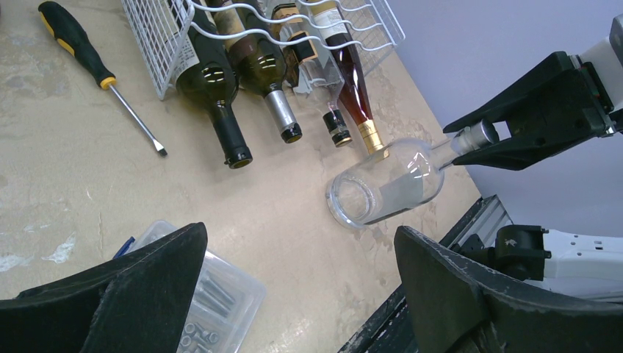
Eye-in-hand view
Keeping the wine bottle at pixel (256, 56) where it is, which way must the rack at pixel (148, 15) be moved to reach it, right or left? right
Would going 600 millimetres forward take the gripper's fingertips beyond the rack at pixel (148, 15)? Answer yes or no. yes
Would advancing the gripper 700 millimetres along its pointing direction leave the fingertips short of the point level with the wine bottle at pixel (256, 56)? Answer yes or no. no
